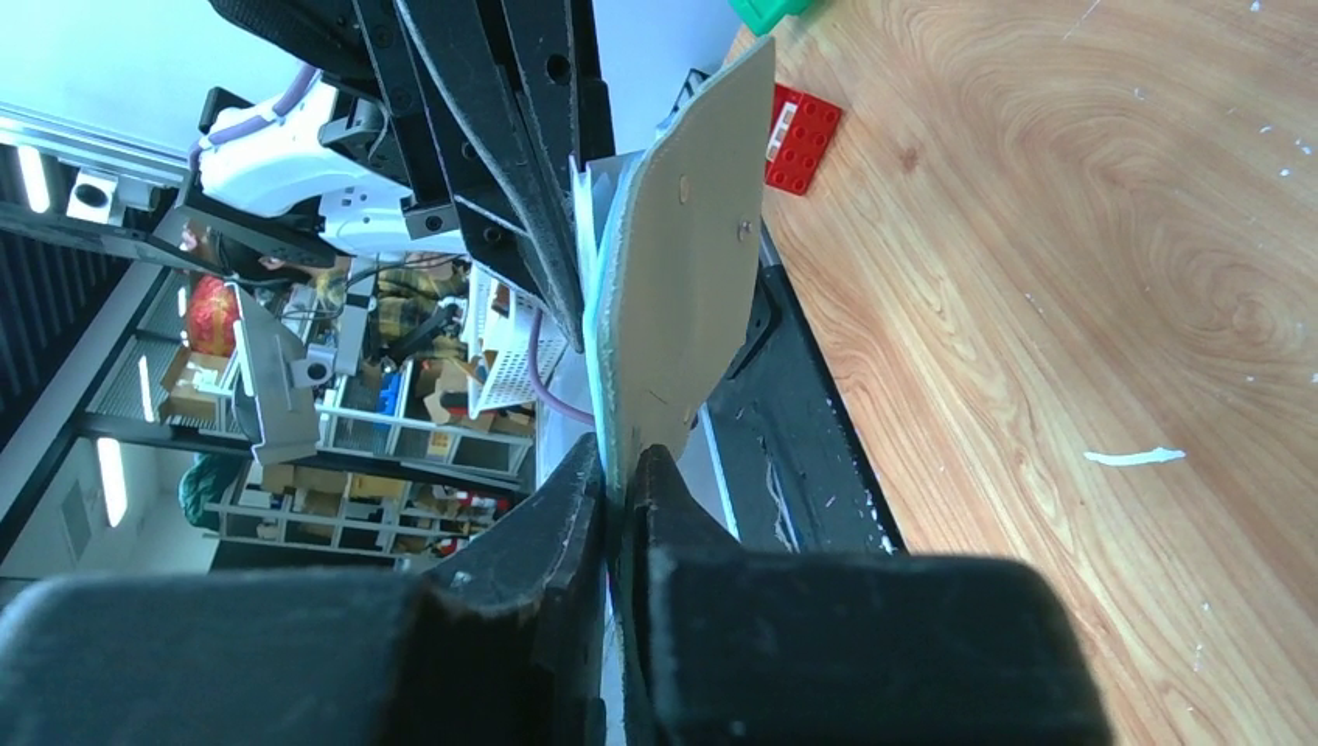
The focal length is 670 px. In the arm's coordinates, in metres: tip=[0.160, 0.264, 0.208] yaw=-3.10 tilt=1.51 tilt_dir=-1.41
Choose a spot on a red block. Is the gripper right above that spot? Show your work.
Red block: pixel (807, 117)
Going straight down, the gripper lands at: (1154, 558)
Offset right in the image: about -0.089 m
Offset up in the image: about 0.315 m
Image right, in the arm's axes = (cos(yaw), sin(yaw)) = (cos(-3.10), sin(-3.10)) = (-0.999, -0.042)
Image up, in the arm's axes = (-sin(yaw), cos(yaw)) = (0.042, -0.999)
Move = offset right * image right + offset up * image up = -0.089 * (-0.999, -0.042) + 0.315 * (0.042, -0.999) = (0.102, -0.311) m
Target = tip + move = (0.160, 0.264) + (0.102, -0.311) = (0.262, -0.047) m
Length of the move = sqrt(0.102^2 + (-0.311)^2) = 0.327 m
Lined up (within 0.02 m)? 0.327 >= 0.02, so no
